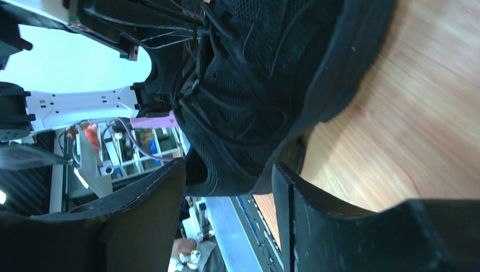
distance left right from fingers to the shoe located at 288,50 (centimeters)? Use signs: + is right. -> 3.3
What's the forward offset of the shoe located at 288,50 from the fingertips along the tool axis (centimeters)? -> 3.5
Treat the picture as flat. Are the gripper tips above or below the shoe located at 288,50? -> below
